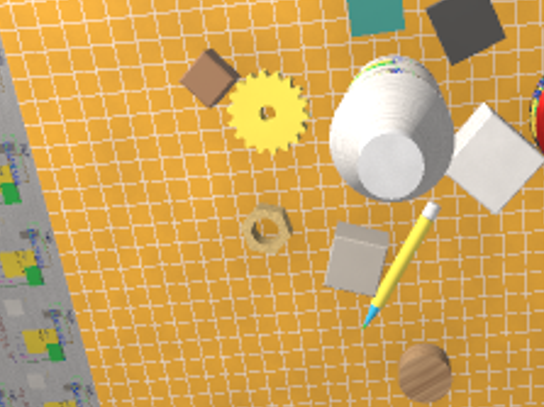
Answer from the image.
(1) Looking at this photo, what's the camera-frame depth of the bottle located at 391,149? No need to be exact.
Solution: Approx. 34 centimeters
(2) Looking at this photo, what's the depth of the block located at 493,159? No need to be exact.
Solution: Approx. 49 centimeters
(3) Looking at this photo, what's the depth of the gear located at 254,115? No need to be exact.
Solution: Approx. 55 centimeters
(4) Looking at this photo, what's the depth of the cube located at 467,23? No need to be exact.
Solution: Approx. 48 centimeters
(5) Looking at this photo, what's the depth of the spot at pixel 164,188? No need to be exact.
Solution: Approx. 58 centimeters
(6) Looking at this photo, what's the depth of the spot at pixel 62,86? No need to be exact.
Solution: Approx. 58 centimeters
